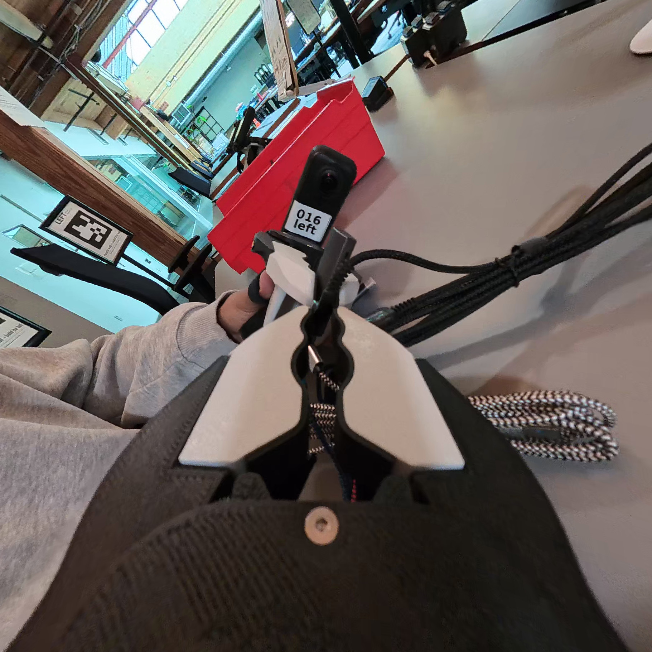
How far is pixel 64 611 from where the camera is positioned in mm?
43

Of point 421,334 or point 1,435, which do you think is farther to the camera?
point 1,435

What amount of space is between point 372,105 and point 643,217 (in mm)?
586

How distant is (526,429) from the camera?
11.3cm

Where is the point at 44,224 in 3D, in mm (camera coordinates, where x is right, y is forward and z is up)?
(-1254, 1277, 453)

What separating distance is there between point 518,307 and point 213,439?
180 mm

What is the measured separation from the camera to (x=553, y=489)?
0.121 m

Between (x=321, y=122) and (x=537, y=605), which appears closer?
(x=537, y=605)

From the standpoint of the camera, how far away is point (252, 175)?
0.562 m

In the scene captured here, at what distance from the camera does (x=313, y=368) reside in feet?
0.495

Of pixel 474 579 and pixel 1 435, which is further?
pixel 1 435

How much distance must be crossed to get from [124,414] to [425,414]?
38.3 cm

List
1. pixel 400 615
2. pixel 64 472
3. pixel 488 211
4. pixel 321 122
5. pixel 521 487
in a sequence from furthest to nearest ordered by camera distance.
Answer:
pixel 321 122 → pixel 64 472 → pixel 488 211 → pixel 521 487 → pixel 400 615

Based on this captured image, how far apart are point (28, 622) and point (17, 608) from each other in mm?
249

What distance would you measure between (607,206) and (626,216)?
2.9 cm

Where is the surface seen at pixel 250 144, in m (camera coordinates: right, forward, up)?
(-0.233, 0.888, 0.560)

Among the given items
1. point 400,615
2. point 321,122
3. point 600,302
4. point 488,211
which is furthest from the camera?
point 321,122

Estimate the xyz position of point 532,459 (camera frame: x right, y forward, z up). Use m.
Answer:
(0.093, 0.130, -0.060)

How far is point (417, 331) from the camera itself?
0.159m

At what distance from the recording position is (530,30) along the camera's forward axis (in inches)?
14.01

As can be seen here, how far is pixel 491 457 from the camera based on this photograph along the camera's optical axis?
6.7 cm

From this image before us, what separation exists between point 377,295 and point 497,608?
231 millimetres

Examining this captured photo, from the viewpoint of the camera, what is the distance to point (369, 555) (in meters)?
0.047
